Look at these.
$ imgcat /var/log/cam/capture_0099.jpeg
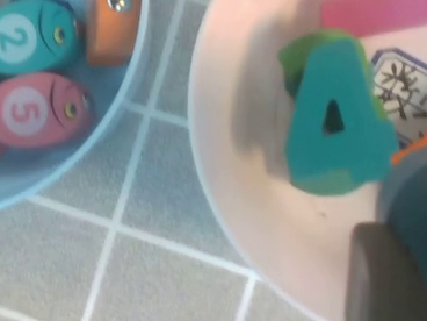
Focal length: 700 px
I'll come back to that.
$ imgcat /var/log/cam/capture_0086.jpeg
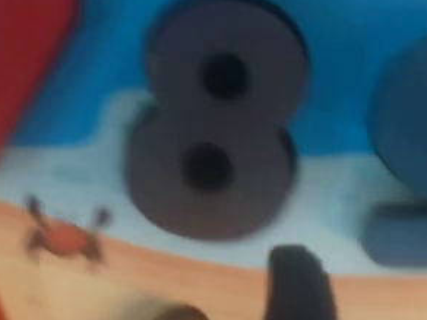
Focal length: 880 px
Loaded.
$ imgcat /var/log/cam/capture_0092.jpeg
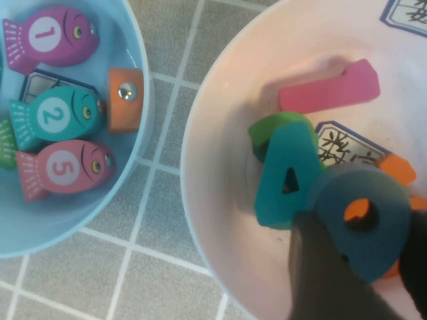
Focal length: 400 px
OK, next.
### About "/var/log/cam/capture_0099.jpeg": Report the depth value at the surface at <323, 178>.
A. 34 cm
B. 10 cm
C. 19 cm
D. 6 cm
C. 19 cm

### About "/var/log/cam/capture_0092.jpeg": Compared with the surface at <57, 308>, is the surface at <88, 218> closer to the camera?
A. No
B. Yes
B. Yes

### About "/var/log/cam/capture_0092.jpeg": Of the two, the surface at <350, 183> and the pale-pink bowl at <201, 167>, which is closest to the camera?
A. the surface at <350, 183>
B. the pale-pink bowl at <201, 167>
A. the surface at <350, 183>

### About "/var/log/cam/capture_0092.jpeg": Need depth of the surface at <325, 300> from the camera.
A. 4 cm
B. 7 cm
B. 7 cm

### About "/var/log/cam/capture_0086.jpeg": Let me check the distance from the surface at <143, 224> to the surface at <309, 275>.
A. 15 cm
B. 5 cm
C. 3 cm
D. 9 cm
B. 5 cm

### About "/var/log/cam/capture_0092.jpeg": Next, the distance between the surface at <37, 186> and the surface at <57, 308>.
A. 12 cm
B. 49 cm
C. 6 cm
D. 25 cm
C. 6 cm

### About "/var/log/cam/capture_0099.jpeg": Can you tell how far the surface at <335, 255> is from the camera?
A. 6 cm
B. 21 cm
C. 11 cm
B. 21 cm

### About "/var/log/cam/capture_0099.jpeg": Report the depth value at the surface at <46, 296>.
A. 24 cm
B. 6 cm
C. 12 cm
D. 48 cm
A. 24 cm

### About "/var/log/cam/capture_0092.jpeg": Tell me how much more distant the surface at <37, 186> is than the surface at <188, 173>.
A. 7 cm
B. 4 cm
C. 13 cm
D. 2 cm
B. 4 cm

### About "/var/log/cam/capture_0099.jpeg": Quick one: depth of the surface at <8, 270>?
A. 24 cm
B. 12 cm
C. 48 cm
A. 24 cm

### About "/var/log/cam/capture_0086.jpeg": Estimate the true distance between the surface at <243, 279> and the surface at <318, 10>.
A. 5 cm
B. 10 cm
A. 5 cm

